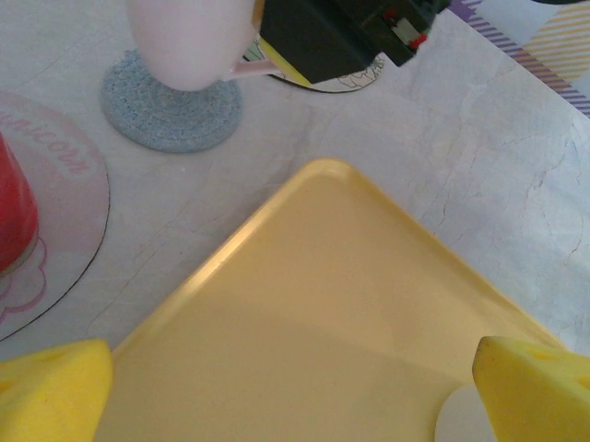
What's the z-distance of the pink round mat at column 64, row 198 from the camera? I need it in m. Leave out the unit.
0.224
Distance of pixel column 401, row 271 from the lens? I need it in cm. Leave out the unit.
27.3
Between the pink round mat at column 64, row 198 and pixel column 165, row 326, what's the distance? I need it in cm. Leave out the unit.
10.3
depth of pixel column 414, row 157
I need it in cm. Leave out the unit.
33.6
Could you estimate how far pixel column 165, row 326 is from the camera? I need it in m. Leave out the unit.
0.207
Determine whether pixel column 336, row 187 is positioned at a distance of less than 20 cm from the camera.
No
